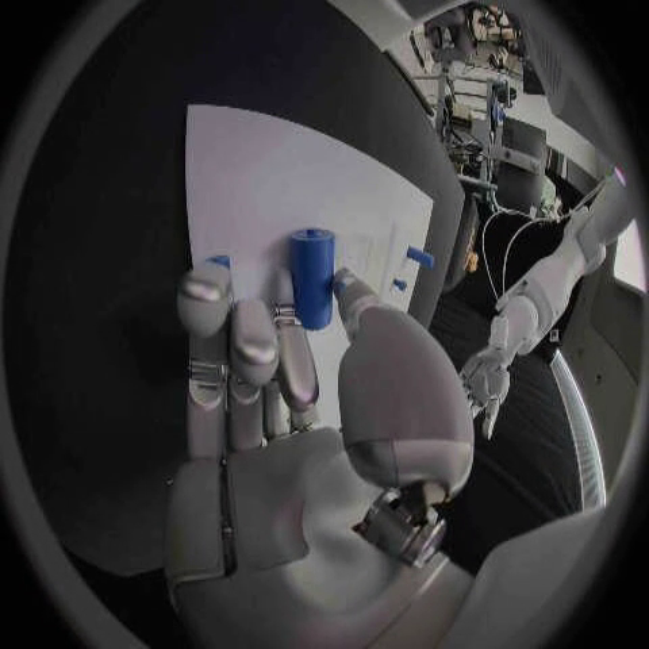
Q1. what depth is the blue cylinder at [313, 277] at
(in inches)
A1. About 4.8 in from the camera.

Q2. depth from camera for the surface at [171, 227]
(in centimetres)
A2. 7.6 cm, roughly.

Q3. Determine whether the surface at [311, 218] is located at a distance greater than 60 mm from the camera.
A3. Yes.

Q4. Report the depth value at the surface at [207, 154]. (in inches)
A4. Somewhere near 2.8 in.

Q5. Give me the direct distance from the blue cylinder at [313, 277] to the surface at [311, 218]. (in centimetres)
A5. About 4.2 cm.

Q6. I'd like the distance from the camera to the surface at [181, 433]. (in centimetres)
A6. Around 12.5 cm.

